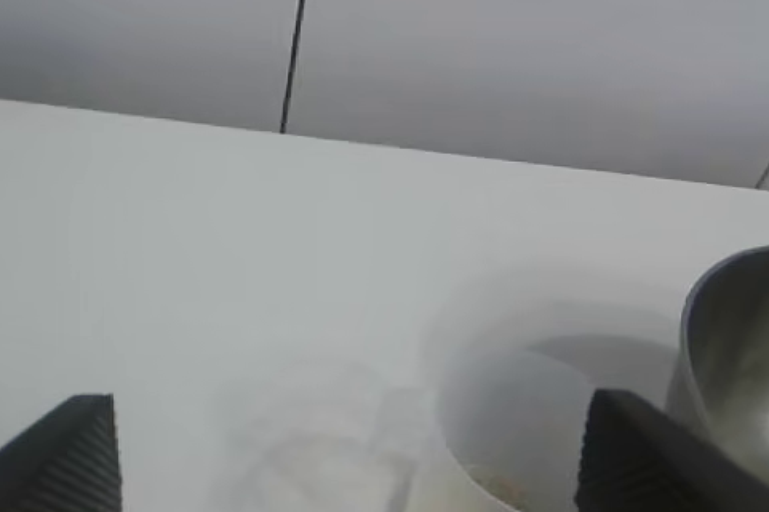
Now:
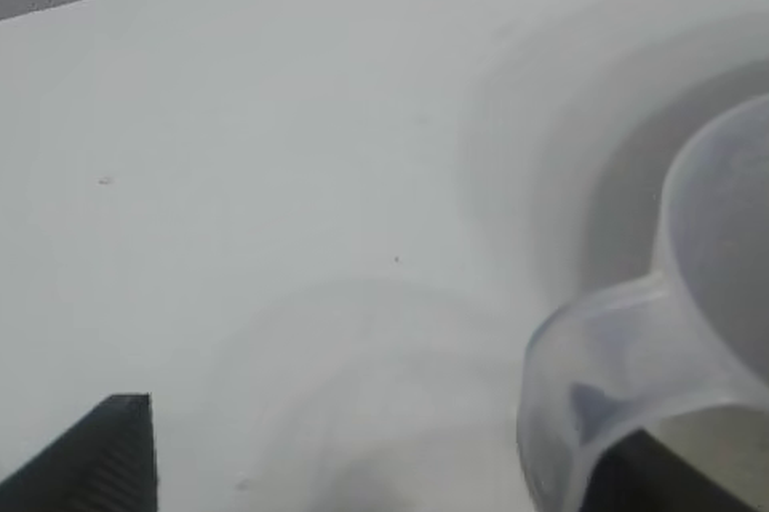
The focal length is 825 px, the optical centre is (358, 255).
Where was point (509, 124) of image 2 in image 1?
[482, 315]
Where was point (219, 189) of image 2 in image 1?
[309, 283]
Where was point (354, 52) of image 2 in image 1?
[419, 233]
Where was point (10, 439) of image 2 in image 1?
[160, 365]
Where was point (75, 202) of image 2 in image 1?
[231, 257]
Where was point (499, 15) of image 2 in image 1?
[514, 247]
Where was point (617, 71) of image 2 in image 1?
[560, 311]
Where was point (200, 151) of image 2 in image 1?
[308, 256]
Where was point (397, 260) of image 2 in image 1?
[384, 362]
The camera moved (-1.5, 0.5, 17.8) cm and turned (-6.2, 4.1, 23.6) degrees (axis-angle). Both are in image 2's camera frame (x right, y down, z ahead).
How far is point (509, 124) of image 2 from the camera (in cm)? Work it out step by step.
Match in image 1: (482, 315)
Lens distortion: small
Corrected for the turn = (482, 315) rotated by (6.2, -4.1, -23.6) degrees = (419, 186)
Parallax in x = 419 - 509 = -90 px
Pixels from centre = 419 - 358 = 61 px
Depth = (focal length * move right - pixels from centre * move ahead) / parallax = (825 * (-1.5) - 61 * 17.8) / (-90) = (-1237.5 - 1085.8) / (-90) = -2323.3 / (-90) = 25.8 cm
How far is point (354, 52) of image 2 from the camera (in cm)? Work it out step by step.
Match in image 1: (419, 233)
Lens distortion: small
Corrected for the turn = (419, 233) rotated by (6.2, -4.1, -23.6) degrees = (330, 135)
Parallax in y = 135 - 52 = 83 px
Pixels from centre = 135 - 255 = -120 px
Depth = (focal length * move down - pixels from centre * move ahead) / parallax = (825 * 0.5 - (-120) * 17.8) / 83 = (412.5 - (-2136)) / 83 = 2548.5 / 83 = 30.7 cm
